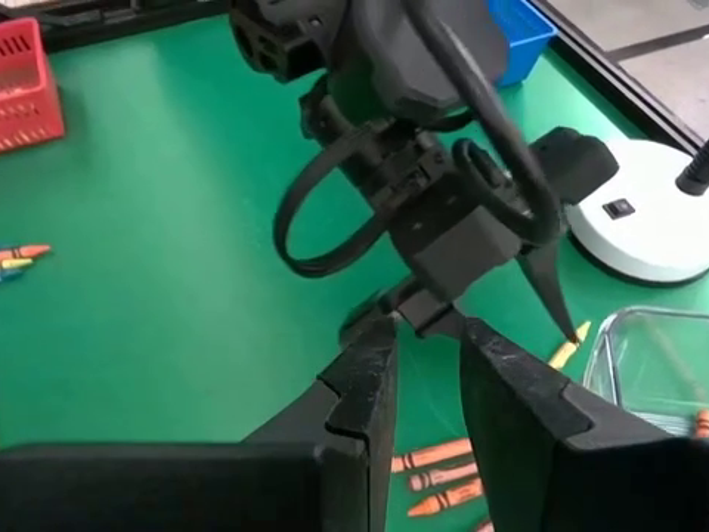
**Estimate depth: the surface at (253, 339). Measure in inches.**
Roughly 13.2 inches.

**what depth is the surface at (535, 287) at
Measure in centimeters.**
It's 27.2 centimeters away.

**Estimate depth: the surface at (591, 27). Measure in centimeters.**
I'd estimate 195.1 centimeters.

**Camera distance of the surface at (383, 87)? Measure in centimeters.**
Roughly 19.2 centimeters.

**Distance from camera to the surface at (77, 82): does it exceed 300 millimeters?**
Yes

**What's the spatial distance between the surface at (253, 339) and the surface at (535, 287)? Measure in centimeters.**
About 18.9 centimeters apart.

